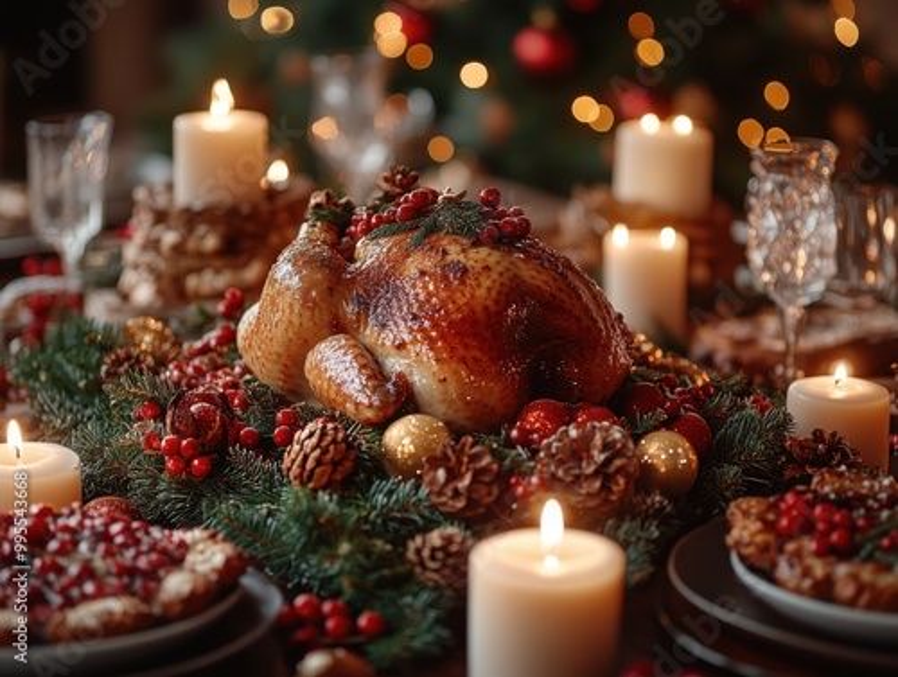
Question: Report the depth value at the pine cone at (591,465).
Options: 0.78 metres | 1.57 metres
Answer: 1.57 metres

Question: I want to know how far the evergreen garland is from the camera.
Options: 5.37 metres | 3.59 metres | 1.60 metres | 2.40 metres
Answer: 1.60 metres

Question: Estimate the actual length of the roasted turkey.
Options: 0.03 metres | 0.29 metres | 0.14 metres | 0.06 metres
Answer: 0.29 metres

